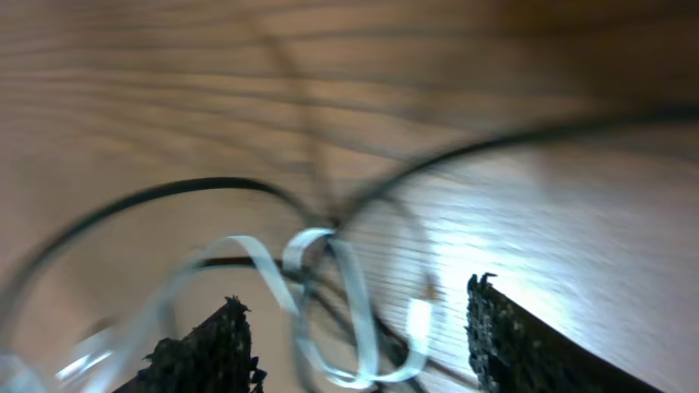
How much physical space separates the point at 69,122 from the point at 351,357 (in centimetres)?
28.1

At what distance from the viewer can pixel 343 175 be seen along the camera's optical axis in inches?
6.45

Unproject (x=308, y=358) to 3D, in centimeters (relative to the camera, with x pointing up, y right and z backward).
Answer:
(-10.1, -2.3, -21.8)

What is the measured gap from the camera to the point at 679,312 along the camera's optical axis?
0.374ft

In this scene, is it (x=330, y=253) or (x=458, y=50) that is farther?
(x=330, y=253)

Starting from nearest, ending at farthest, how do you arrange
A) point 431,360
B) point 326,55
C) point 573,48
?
point 573,48 → point 326,55 → point 431,360

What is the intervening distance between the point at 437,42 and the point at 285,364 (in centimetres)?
21.0

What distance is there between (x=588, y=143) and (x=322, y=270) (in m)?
0.131

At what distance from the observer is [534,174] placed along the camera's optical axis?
4.85 inches

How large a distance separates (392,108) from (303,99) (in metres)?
0.044

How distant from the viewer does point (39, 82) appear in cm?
28.5

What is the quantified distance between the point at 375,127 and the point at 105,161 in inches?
9.09

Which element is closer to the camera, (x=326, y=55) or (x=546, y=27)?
(x=546, y=27)

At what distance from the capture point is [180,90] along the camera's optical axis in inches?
7.96

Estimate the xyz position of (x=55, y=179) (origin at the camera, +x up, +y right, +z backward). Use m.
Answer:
(0.014, -0.272, -0.327)

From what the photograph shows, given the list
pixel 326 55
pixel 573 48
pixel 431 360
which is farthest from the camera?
pixel 431 360

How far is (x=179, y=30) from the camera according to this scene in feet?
0.618

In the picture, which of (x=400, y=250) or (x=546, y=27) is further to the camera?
(x=400, y=250)

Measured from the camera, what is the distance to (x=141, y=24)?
20.3 cm

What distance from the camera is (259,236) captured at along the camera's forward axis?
0.676ft

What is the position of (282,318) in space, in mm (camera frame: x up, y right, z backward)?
(-76, -40, -219)

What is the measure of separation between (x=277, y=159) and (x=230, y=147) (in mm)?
34

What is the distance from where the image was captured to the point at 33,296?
477 mm
